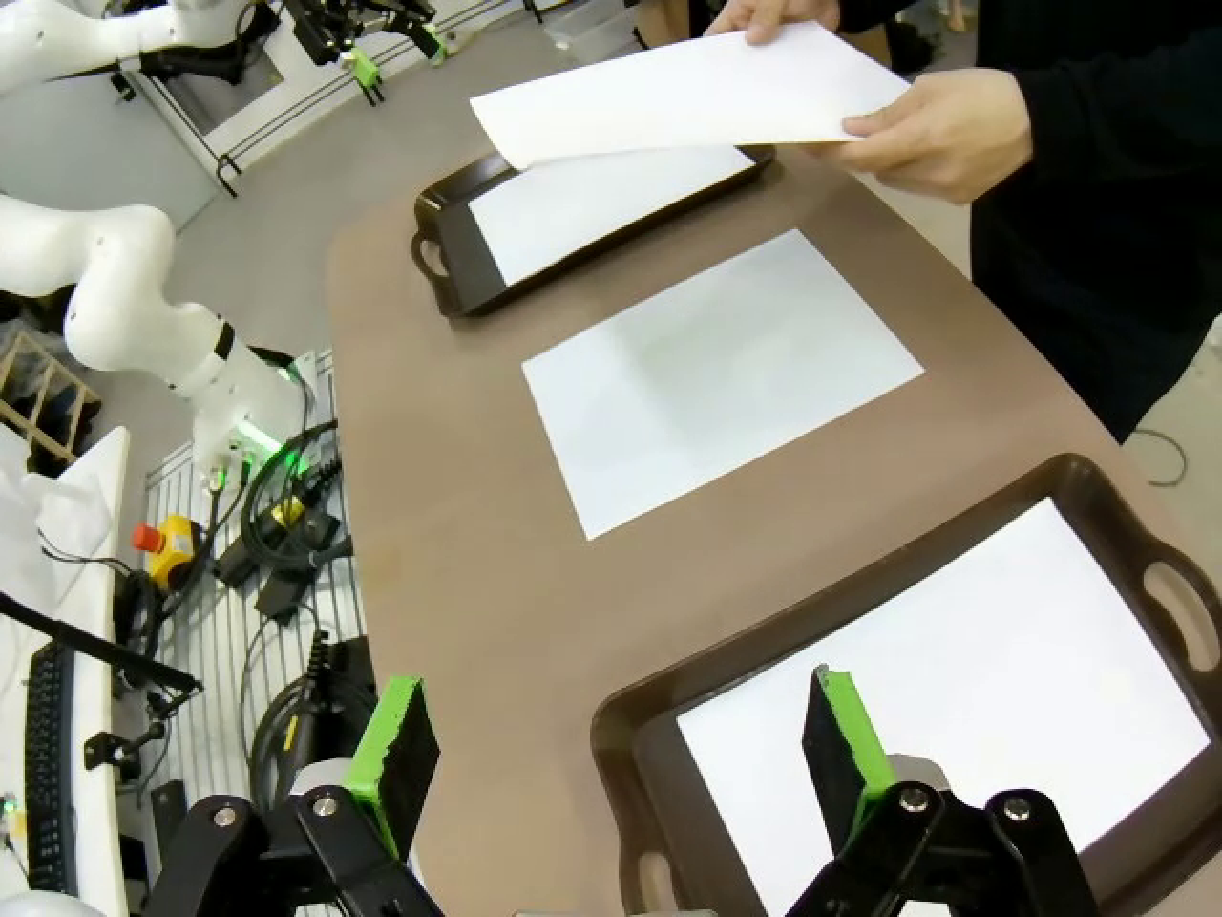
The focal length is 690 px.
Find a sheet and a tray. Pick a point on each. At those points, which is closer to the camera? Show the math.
Sheet: at (760, 348), depth ~ 55.7 cm
Tray: at (646, 778), depth ~ 41.1 cm
Depths: 41.1 < 55.7
Closer: tray
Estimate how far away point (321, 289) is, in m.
2.785
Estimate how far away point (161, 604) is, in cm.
82.2
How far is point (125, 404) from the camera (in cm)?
296.3
